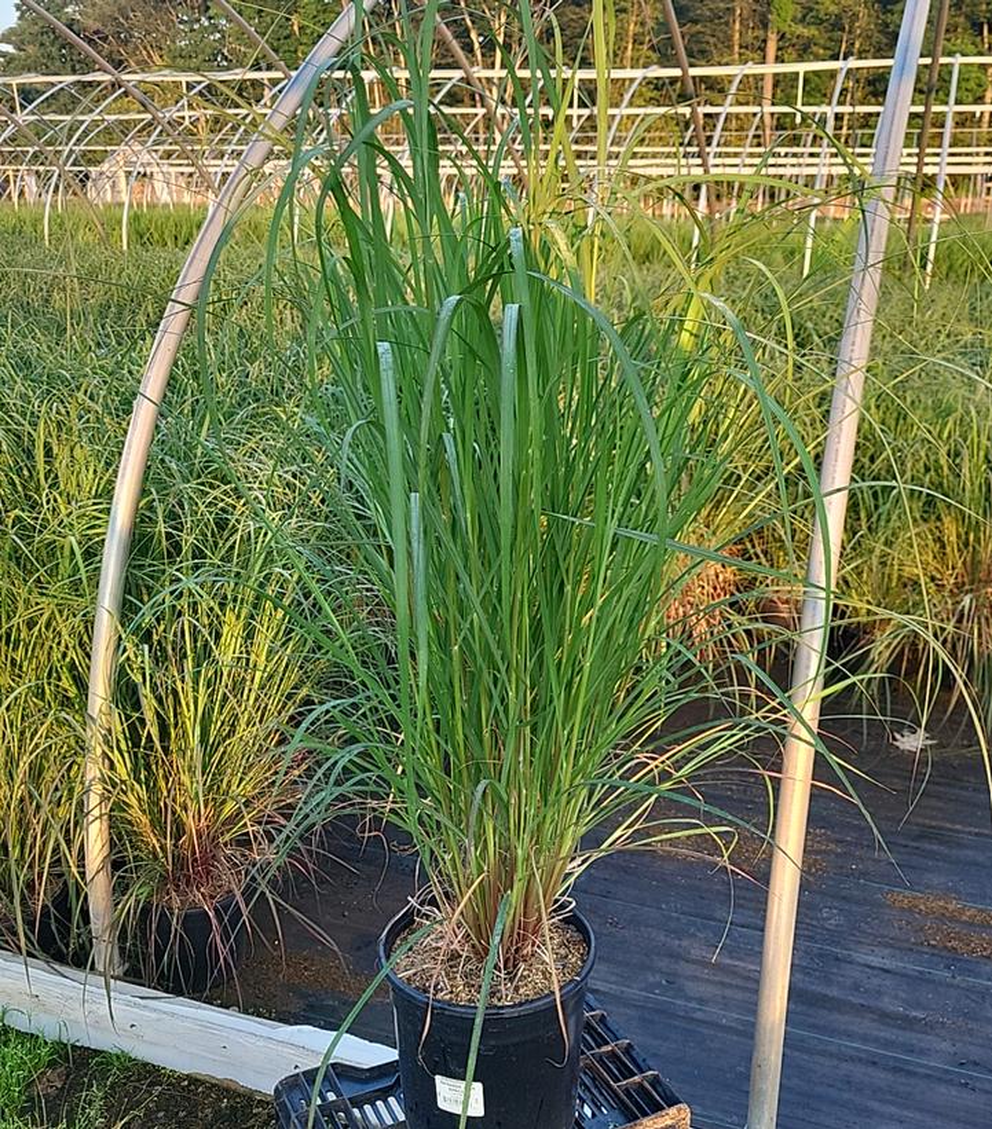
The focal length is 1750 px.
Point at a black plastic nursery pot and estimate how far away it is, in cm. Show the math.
Location: (193, 945)
Edges: (142, 964), (246, 924)
Span in the image = √((246 − 142)² + (964 − 924)²) = 111 px
True span ≈ 27.0 cm
Distance = focal length × true span ÷ span in the image = 1750 × 27.0 ÷ 111 = 425.7 cm
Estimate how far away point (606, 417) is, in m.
3.197
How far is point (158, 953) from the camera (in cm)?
423.7
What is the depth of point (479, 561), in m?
3.241
